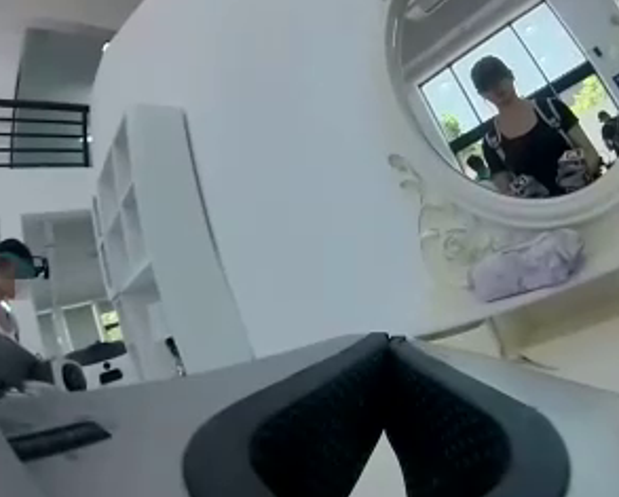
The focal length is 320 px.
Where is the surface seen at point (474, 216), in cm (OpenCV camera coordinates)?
(29.3, -4.8, 52.1)

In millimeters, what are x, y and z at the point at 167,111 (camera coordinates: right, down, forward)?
(-637, -558, 1295)

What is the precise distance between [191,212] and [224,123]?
37.3 centimetres

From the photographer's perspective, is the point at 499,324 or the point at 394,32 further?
the point at 394,32

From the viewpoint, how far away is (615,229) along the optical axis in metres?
0.35

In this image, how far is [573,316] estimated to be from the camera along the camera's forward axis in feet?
1.35

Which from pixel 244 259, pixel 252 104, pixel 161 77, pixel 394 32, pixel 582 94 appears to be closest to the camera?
pixel 582 94

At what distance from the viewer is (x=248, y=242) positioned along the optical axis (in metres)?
1.10

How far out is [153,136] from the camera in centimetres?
122.4

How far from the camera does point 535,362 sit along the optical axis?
371 millimetres

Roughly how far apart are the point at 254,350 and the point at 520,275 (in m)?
1.03

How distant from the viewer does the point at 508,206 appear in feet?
1.53

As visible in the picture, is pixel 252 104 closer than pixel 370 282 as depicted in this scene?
No

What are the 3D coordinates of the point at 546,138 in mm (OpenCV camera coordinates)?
(394, -170, 415)

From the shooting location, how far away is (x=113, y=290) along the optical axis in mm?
1668

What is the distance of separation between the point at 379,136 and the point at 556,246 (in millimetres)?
424

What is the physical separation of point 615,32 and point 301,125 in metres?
0.74

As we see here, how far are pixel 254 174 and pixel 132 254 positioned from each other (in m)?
0.70

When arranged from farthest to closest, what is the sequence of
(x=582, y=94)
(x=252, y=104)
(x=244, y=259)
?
1. (x=244, y=259)
2. (x=252, y=104)
3. (x=582, y=94)

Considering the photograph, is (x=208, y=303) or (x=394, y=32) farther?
(x=208, y=303)

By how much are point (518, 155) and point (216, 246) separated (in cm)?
110.5

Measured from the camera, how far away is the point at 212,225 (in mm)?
1277

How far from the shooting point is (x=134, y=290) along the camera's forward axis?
152.4 centimetres
